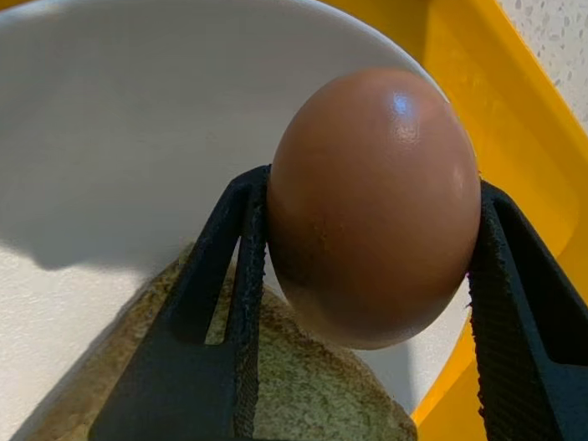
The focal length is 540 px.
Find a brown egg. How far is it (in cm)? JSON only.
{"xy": [374, 180], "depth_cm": 9.5}
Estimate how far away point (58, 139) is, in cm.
10.8
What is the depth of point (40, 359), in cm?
13.2
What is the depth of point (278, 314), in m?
0.148
